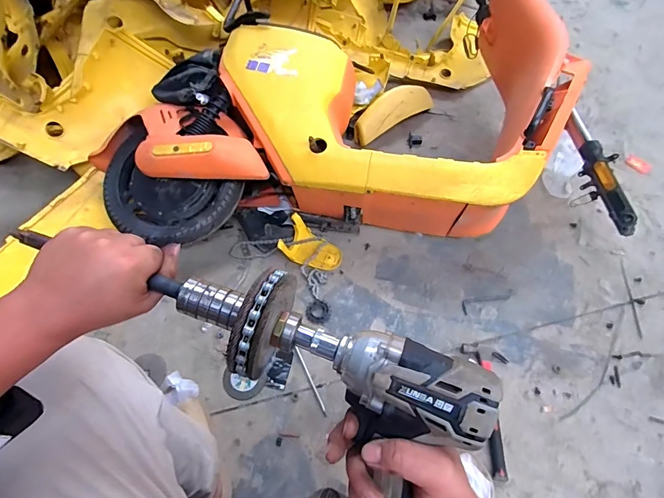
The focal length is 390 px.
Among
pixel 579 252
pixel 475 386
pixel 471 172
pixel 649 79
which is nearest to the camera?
pixel 475 386

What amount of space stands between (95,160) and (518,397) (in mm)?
1238

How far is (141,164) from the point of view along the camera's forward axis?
39.27 inches

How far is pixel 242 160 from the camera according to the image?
3.089 feet

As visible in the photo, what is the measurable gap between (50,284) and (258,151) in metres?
0.732

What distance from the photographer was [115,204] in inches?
41.60

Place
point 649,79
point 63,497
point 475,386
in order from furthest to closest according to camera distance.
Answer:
point 649,79, point 63,497, point 475,386

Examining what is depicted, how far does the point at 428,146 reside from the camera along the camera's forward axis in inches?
51.62

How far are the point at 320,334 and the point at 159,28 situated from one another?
1329mm

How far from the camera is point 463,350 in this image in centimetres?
91.6

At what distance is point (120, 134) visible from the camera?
1062mm

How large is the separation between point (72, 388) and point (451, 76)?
1450 millimetres

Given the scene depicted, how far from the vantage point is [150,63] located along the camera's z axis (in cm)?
113.7

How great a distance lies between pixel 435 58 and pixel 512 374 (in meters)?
1.135

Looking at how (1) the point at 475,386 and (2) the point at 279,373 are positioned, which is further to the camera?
(2) the point at 279,373

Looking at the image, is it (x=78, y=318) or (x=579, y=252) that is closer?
(x=78, y=318)

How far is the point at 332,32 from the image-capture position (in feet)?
4.734

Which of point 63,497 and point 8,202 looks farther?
point 8,202

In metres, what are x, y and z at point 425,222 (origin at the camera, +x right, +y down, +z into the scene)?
(0.253, -0.073, 1.049)

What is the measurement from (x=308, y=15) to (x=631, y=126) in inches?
46.29

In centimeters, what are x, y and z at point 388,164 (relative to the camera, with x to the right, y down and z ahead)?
(12.9, -19.2, 88.6)

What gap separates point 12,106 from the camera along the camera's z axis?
103.2 cm

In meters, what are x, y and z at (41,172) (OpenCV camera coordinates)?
(-0.909, -0.240, 1.213)
